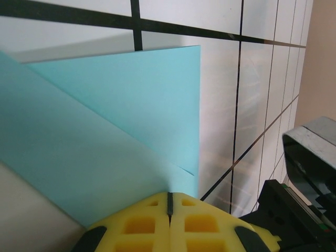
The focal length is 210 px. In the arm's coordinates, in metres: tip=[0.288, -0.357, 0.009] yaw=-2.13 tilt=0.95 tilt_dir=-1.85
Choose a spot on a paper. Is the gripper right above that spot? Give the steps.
Paper: at (131, 105)
Spot straight below the gripper: (159, 198)
Offset right in the picture ≈ -0.016 m
Offset up in the picture ≈ 0.046 m
Picture right, in the arm's axes = (cos(yaw), sin(yaw)) = (cos(-2.13), sin(-2.13)) = (-0.531, -0.848)
Picture up, in the arm's axes = (-sin(yaw), cos(yaw)) = (0.848, -0.531)
Move = offset right × picture right + offset up × picture up = -0.016 × (-0.531, -0.848) + 0.046 × (0.848, -0.531) = (0.048, -0.011) m
New position = tip + move = (0.288, -0.357) + (0.048, -0.011) = (0.336, -0.368) m
Distance to move = √(0.048² + (-0.011)²) = 0.049 m
Lined up (within 0.02 m)? 0.049 ≥ 0.02, so no
